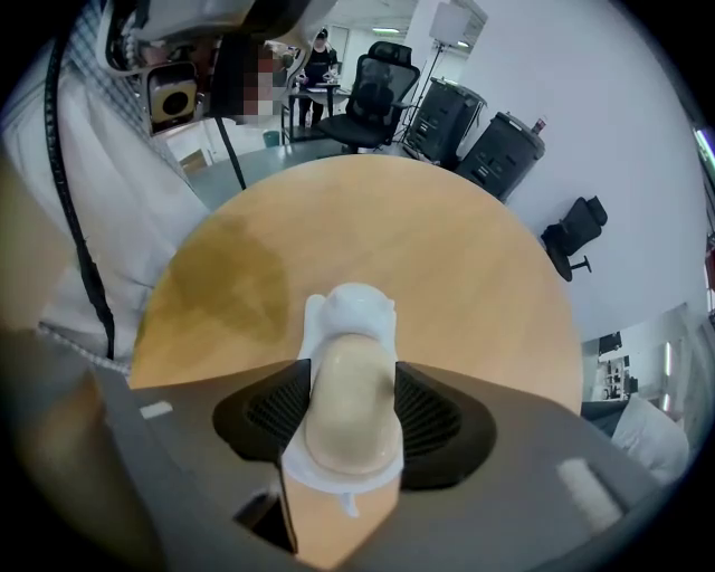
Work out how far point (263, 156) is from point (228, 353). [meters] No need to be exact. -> Best guess: 1.56 meters.
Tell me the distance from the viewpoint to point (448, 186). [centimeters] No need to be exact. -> Approximately 27 centimeters.
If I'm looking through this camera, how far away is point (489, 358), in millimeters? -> About 156 millimeters from the camera.
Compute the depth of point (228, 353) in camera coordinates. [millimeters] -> 123 millimeters from the camera.
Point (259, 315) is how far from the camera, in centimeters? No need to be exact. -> 14 centimeters or so.
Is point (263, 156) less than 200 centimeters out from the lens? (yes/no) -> yes
